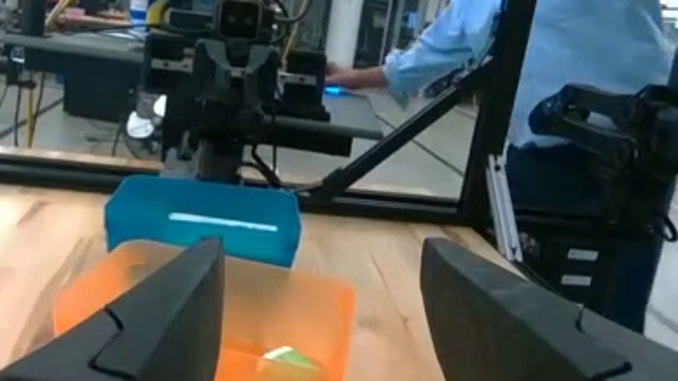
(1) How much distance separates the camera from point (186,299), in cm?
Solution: About 7.6cm.
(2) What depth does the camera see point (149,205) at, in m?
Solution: Estimated at 0.495m.
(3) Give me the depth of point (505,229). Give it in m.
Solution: Point (505,229) sits about 0.687m away.
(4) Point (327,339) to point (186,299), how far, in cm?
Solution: About 34.7cm.
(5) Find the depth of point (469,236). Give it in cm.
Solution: Estimated at 72.1cm.
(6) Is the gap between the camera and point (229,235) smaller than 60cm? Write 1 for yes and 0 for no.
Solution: 1
